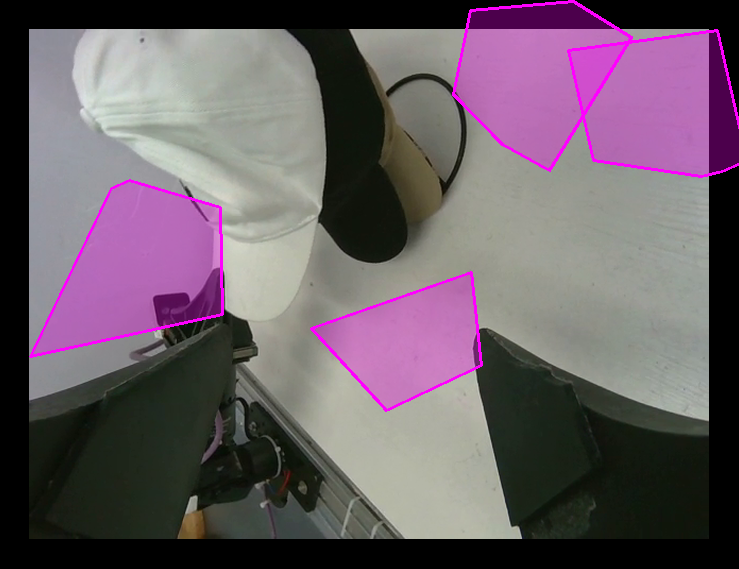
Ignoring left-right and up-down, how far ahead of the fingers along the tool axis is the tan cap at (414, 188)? around 21.8 cm
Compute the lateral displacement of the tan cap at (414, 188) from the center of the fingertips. right 4.4 cm
